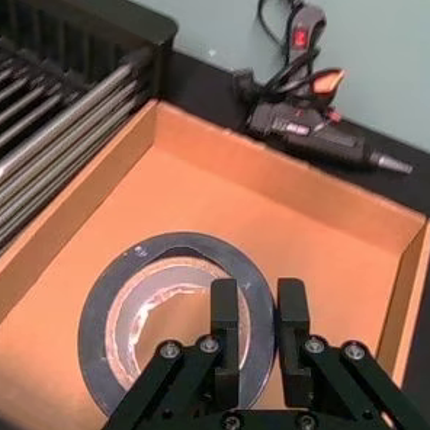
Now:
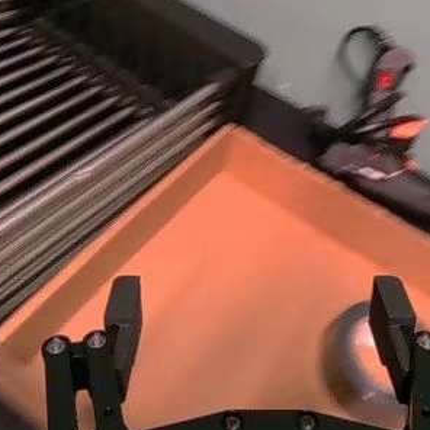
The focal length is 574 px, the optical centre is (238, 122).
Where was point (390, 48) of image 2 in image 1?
[302, 6]
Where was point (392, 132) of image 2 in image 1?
[312, 88]
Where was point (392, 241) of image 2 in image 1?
[317, 193]
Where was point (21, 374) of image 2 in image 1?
out of view
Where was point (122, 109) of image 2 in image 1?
[49, 99]
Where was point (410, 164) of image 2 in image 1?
[333, 115]
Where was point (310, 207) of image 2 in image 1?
[238, 170]
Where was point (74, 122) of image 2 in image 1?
[1, 118]
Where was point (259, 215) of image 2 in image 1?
[192, 184]
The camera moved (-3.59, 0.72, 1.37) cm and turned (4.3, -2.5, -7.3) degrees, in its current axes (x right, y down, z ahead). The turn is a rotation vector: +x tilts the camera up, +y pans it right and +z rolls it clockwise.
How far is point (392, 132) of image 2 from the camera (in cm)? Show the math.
Match in image 1: (312, 88)
Lens distortion: small
With the camera's turn undone = (312, 88) rotated by (-4.3, 2.5, 7.3) degrees = (338, 142)
Shift in x = 338 - 392 = -54 px
Pixels from centre = 338 - 238 = 100 px
Depth = (focal length * move right - pixels from centre * move ahead) / shift = (574 * (-3.59) - 100 * 1.37) / (-54) = (-2060.66 - 137) / (-54) = -2197.66 / (-54) = 40.7 cm
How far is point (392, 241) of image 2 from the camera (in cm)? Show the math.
Match in image 1: (317, 193)
Lens distortion: small
With the camera's turn undone = (317, 193) rotated by (-4.3, 2.5, 7.3) degrees = (331, 249)
Shift in x = 331 - 392 = -61 px
Pixels from centre = 331 - 238 = 93 px
Depth = (focal length * move right - pixels from centre * move ahead) / shift = (574 * (-3.59) - 93 * 1.37) / (-61) = (-2060.66 - 127.41) / (-61) = -2188.07 / (-61) = 35.9 cm
